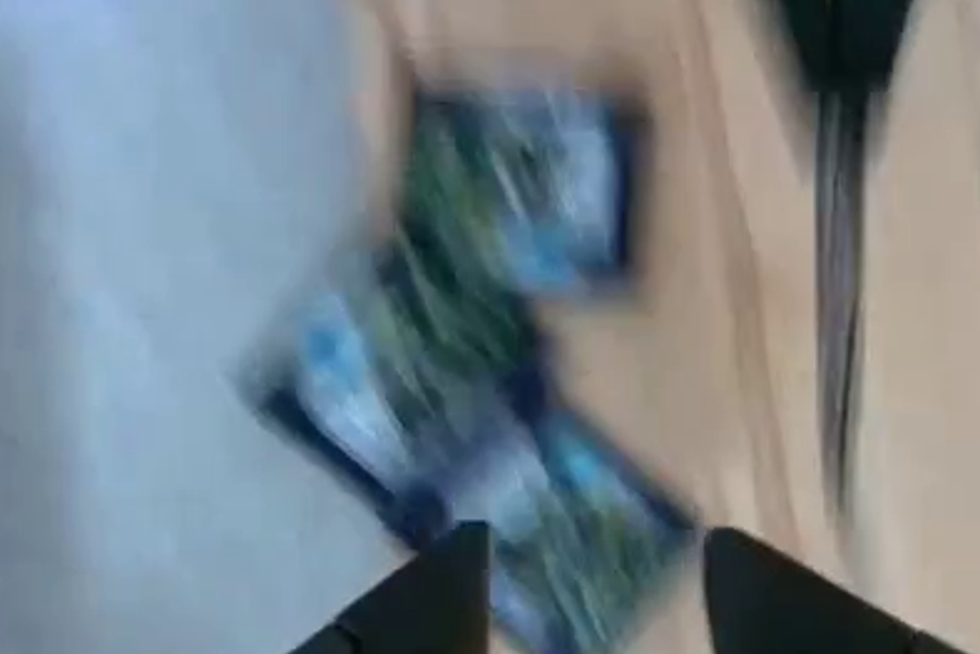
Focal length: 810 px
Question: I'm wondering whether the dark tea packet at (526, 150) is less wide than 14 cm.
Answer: Yes.

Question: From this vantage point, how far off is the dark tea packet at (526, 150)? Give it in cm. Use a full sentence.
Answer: The distance from the camera to the dark tea packet at (526, 150) comes out to 24.8 cm.

